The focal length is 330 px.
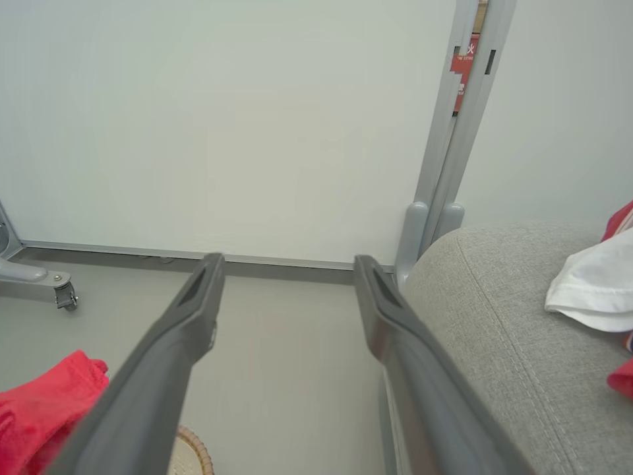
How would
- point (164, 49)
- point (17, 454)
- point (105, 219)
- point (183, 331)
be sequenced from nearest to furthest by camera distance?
point (183, 331), point (17, 454), point (164, 49), point (105, 219)

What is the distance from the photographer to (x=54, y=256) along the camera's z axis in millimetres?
811

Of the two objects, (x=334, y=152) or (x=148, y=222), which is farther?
(x=148, y=222)

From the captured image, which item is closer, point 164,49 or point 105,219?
point 164,49

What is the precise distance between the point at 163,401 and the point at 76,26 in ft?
2.282

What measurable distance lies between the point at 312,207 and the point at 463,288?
392 mm

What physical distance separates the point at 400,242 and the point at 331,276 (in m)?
0.198

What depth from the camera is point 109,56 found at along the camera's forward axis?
0.519 metres

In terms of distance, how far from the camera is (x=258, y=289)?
0.760m

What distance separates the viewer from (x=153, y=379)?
0.206 feet

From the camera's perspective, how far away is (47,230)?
28.27 inches

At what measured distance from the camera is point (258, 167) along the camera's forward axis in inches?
24.64

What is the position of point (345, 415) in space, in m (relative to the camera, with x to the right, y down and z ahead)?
(0.047, 0.284, 0.521)

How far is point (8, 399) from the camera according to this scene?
0.180m

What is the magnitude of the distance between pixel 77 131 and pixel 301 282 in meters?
0.582

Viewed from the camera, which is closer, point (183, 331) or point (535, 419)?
point (183, 331)

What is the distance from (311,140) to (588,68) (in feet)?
1.460

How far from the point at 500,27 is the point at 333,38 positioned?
25.0 centimetres

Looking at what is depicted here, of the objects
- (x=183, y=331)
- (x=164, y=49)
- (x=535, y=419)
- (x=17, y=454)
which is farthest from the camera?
(x=164, y=49)

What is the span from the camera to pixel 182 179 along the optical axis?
0.642 m

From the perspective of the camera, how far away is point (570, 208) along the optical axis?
65.8 cm

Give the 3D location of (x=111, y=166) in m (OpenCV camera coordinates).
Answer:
(-0.428, -0.149, 0.628)

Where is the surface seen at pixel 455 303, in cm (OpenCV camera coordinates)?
(12.9, 6.2, 31.8)
